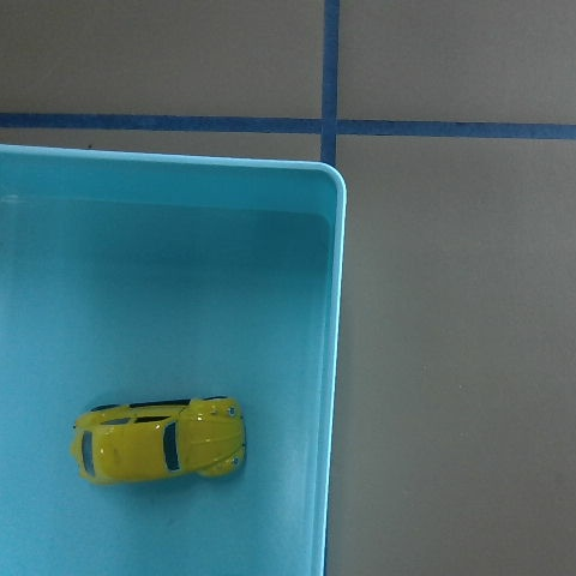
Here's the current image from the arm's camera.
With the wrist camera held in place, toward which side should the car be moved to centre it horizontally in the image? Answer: Right
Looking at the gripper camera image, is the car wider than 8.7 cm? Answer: No
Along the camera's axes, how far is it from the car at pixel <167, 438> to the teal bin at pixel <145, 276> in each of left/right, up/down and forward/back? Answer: Left: 2.7 cm, up: 9.9 cm, forward: 3.5 cm
